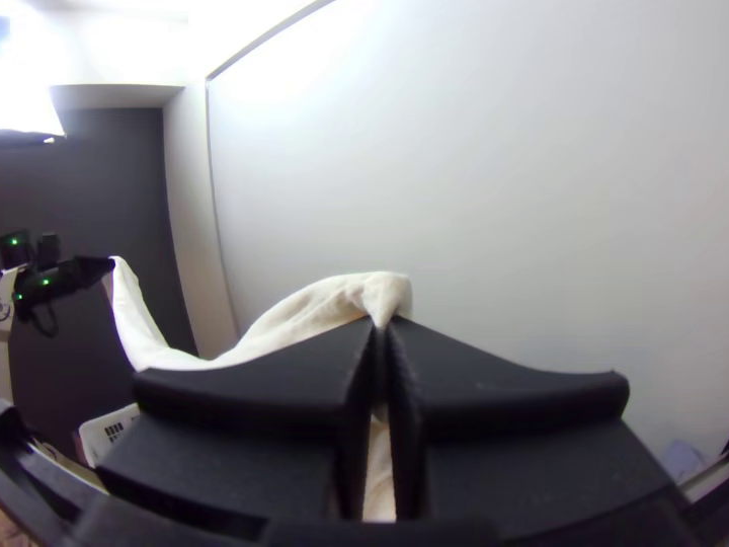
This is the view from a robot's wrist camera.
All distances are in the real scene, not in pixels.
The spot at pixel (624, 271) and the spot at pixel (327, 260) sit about 0.727 m from each other.
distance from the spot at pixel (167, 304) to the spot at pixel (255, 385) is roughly 1.939 m
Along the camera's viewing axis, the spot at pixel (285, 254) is 1.058 m out.
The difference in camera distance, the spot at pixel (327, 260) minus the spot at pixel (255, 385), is 0.904 m.
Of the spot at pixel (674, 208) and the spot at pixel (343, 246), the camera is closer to the spot at pixel (674, 208).
